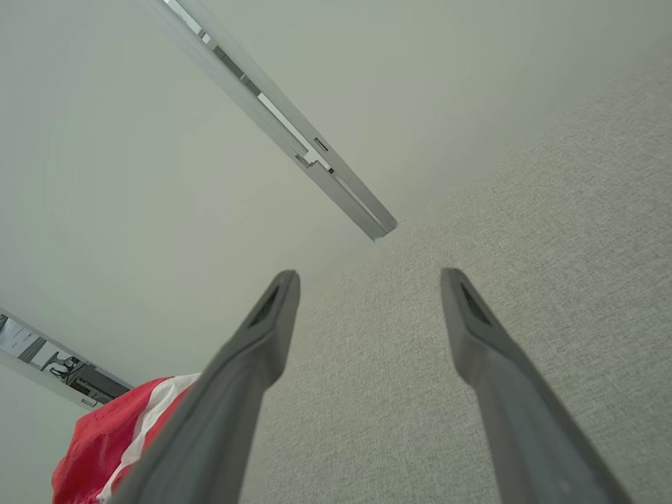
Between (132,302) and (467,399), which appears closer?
(467,399)

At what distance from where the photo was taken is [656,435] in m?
0.14

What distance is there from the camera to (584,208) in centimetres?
25.4

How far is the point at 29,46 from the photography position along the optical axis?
2.251ft

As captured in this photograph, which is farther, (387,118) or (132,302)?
(132,302)

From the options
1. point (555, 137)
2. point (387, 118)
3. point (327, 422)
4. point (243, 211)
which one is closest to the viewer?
point (327, 422)

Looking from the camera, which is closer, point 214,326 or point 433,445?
point 433,445

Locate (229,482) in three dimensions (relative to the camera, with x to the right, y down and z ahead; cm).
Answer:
(-1.9, 4.1, 6.4)

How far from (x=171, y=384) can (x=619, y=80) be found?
2.078 feet

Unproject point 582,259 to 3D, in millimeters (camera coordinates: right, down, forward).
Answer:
(166, 5, 227)

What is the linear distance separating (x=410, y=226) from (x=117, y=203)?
2.379 feet

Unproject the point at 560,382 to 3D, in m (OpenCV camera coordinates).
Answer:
(0.125, 0.073, 0.188)

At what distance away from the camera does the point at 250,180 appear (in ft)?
2.57

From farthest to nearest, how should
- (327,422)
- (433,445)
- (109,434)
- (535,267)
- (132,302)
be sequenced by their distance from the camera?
(132,302) > (109,434) > (327,422) > (535,267) > (433,445)

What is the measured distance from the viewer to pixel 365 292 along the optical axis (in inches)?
15.96

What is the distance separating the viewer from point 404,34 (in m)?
0.61

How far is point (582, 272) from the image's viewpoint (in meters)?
0.22

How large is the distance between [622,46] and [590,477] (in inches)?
31.34

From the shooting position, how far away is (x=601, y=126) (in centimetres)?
30.7

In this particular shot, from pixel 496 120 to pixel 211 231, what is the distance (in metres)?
0.67

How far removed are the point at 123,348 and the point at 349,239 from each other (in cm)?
80.6

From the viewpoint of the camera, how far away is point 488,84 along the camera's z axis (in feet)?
2.07

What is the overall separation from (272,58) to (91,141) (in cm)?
44.1
